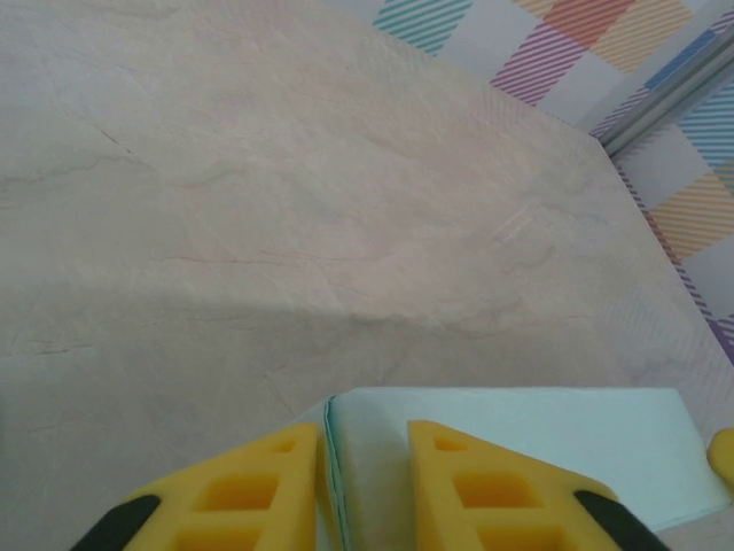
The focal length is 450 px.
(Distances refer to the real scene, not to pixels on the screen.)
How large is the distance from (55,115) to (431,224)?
23.0cm

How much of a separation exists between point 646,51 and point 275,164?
55.0 centimetres

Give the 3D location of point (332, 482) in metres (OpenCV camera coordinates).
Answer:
(-0.005, 0.039, 0.085)

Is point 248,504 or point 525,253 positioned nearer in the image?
point 248,504

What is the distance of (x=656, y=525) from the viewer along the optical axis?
12.9cm

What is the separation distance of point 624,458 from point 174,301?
0.18m

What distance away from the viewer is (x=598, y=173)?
0.57 meters

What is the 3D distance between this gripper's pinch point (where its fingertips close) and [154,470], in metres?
0.11

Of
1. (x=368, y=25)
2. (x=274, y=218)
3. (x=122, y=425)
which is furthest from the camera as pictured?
(x=368, y=25)

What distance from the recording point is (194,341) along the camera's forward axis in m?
0.19

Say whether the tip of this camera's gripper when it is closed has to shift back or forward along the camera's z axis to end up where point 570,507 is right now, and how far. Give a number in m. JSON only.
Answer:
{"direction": "back", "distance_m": 0.033}

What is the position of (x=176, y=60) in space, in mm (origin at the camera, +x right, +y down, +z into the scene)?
(-115, -135, 279)

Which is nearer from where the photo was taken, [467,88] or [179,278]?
[179,278]

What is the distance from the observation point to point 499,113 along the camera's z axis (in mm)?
506

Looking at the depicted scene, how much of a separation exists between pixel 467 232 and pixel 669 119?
1.605 feet

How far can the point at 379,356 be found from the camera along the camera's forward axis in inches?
9.37

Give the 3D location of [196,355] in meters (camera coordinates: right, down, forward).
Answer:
(-0.069, 0.033, 0.189)

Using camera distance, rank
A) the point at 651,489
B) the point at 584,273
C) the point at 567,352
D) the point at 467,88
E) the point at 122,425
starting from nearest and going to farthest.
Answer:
the point at 651,489, the point at 122,425, the point at 567,352, the point at 584,273, the point at 467,88

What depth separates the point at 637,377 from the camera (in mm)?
360

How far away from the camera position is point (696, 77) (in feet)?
1.91

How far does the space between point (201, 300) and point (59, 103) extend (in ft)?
0.40

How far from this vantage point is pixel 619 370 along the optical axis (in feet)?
1.16

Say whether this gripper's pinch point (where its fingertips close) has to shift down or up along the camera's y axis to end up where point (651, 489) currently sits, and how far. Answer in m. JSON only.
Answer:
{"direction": "down", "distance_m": 0.029}

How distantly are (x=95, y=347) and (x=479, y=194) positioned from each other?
1.018ft

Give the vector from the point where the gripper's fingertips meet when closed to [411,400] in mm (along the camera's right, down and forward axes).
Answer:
(11, -7, 11)

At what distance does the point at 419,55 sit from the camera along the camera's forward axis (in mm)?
474

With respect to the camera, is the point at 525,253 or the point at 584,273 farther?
the point at 584,273
